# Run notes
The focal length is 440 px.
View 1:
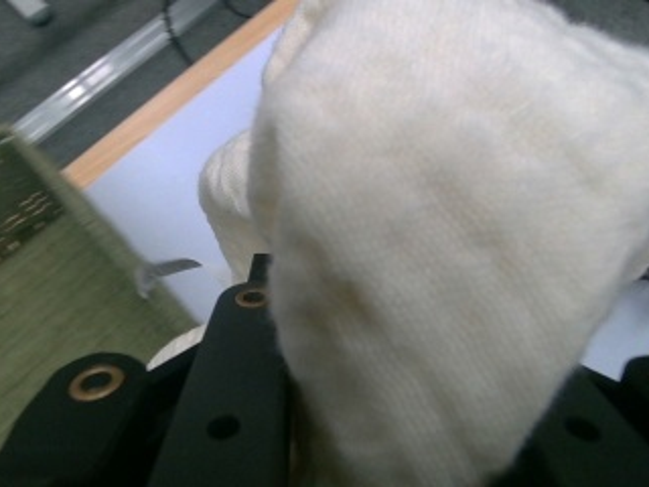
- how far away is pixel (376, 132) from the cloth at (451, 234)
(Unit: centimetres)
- 1.6cm
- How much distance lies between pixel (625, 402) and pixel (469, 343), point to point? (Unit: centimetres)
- 3.3cm
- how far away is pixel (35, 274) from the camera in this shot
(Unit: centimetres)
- 40.0cm
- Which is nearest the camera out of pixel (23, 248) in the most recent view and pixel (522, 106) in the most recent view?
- pixel (522, 106) in the most recent view
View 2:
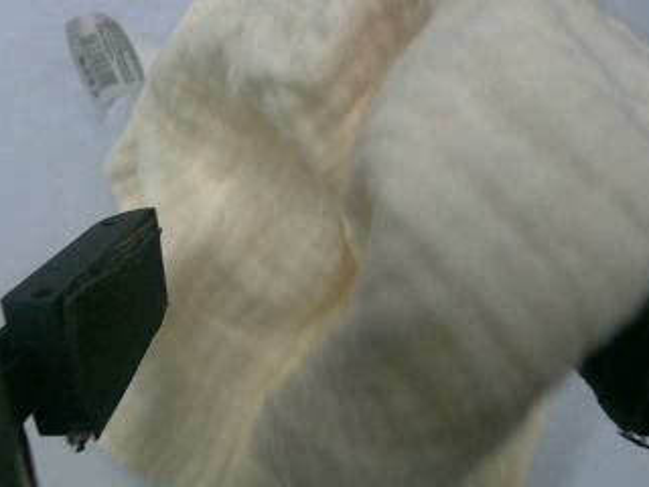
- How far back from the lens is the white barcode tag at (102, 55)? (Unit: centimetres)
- 17.4cm
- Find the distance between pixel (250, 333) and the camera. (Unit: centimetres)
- 15.3cm
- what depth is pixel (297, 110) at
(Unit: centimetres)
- 15.2cm
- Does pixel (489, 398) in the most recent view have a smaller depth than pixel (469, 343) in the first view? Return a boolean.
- false
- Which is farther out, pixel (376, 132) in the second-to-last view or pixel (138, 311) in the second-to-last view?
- pixel (138, 311) in the second-to-last view
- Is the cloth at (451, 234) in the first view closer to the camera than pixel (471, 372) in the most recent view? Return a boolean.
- true
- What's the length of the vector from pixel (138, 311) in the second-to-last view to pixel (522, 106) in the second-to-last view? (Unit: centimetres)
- 39.6cm
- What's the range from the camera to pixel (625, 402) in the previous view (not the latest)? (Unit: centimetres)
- 6.8cm
